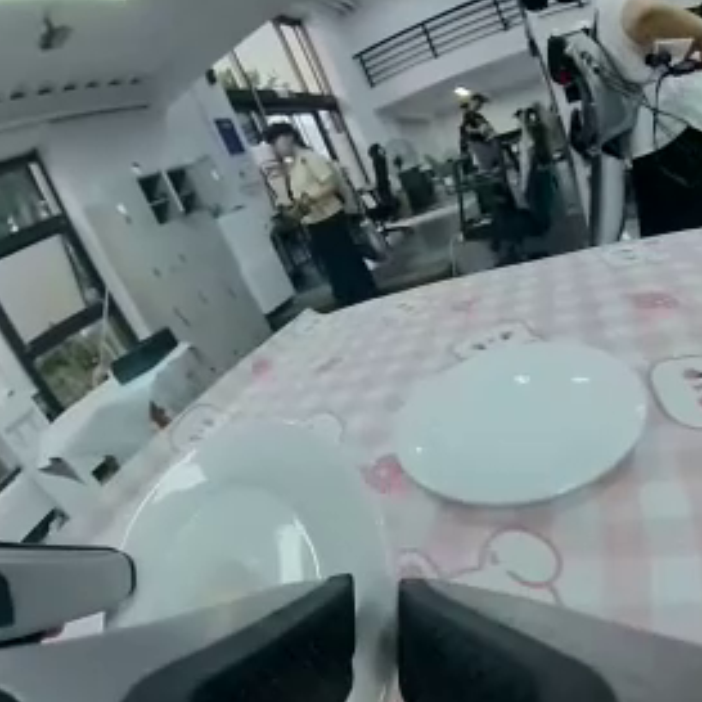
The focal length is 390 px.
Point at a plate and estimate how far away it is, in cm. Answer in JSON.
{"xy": [523, 423], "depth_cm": 23.4}
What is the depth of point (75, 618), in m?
0.114
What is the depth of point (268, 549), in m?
0.137
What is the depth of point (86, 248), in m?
2.767
